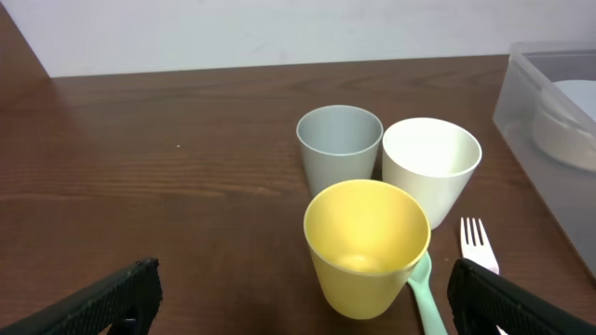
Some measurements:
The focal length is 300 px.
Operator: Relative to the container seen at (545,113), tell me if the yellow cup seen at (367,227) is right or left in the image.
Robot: Left.
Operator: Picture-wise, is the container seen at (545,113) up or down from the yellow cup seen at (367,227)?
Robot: Up.
